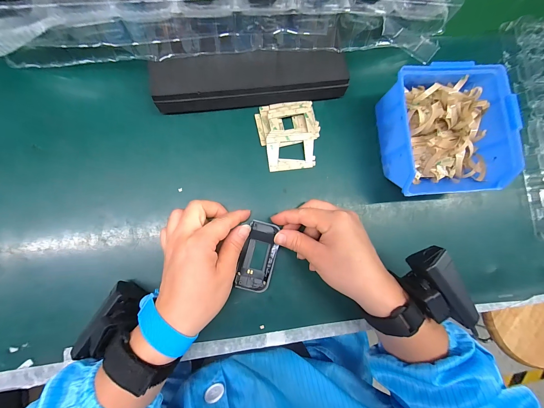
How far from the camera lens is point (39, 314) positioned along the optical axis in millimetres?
257

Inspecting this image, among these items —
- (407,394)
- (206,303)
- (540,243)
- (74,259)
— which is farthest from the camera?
(540,243)

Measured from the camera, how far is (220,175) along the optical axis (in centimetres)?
28.8

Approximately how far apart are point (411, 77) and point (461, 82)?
53 mm

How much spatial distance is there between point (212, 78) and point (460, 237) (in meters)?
0.350

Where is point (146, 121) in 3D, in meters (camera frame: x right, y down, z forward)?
(-0.149, -0.098, 0.292)

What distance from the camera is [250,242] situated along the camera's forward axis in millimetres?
278

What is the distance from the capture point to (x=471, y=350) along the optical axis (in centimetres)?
22.1

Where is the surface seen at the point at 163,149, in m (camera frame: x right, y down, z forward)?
(-0.128, -0.065, 0.289)

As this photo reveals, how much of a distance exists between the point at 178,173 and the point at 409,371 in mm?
304

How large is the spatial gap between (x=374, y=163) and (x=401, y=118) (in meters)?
0.067

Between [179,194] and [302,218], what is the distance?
0.142m

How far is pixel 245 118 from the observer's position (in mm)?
296

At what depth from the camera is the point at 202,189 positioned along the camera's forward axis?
0.927 feet

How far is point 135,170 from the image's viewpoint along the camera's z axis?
11.27 inches

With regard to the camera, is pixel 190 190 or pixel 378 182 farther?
pixel 378 182

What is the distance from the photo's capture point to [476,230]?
311mm

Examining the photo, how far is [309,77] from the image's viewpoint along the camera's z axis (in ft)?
0.887

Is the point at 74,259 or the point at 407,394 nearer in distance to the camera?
the point at 407,394

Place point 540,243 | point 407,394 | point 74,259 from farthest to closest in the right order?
point 540,243 > point 74,259 > point 407,394

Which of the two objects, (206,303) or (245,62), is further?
(245,62)

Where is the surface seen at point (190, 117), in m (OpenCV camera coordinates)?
(-0.098, -0.103, 0.293)

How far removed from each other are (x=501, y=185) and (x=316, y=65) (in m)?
0.241
